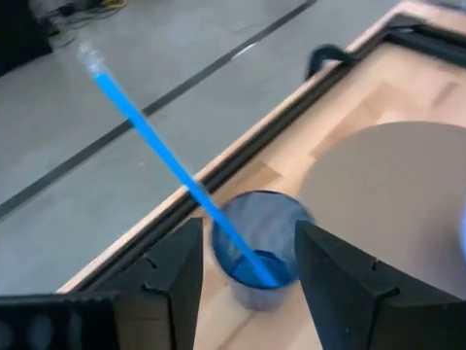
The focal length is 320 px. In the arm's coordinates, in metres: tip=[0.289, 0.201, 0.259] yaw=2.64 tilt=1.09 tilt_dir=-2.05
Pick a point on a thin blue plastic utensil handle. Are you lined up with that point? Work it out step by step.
Thin blue plastic utensil handle: pixel (214, 212)
Going straight down, the gripper lands: below the picture
Error right in the picture ≈ -0.025 m
Error up in the picture ≈ 0.095 m
Picture right, in the arm's axes = (cos(yaw), sin(yaw)) = (cos(2.64), sin(2.64)) = (-0.877, 0.481)
Picture up, in the arm's axes = (-sin(yaw), cos(yaw)) = (-0.481, -0.877)
Move = error right · picture right + error up · picture up = -0.025 · (-0.877, 0.481) + 0.095 · (-0.481, -0.877) = (-0.024, -0.095) m
New position = tip + move = (0.289, 0.201) + (-0.024, -0.095) = (0.265, 0.106) m
Length of the move = √((-0.024)² + (-0.095)²) = 0.098 m
Lined up (within 0.02 m)? 0.098 ≥ 0.02, so no
